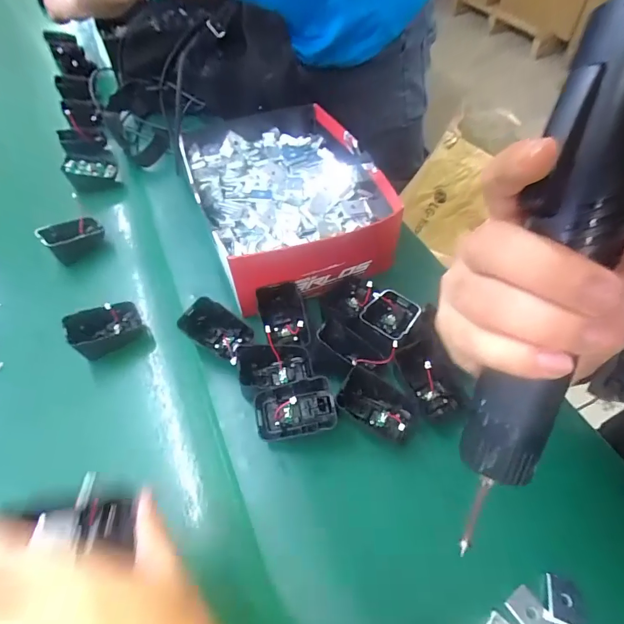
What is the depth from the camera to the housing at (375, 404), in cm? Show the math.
Opposite edges: (343, 383), (411, 430)
Real span across the view ≈ 7.3 cm
Span in the image = √((411 - 343)² + (430 - 383)²) = 83 px
Focal length ≈ 400 px
Depth = focal length · real span / span in the image = 400 · 7.3 / 83 = 35.2 cm
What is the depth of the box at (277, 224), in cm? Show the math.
Opposite edges: (260, 113), (324, 292)
Real span across the view ≈ 22.9 cm
Span in the image = √((324 - 260)² + (292 - 113)²) = 190 px
Depth = focal length · real span / span in the image = 400 · 22.9 / 190 = 48.2 cm
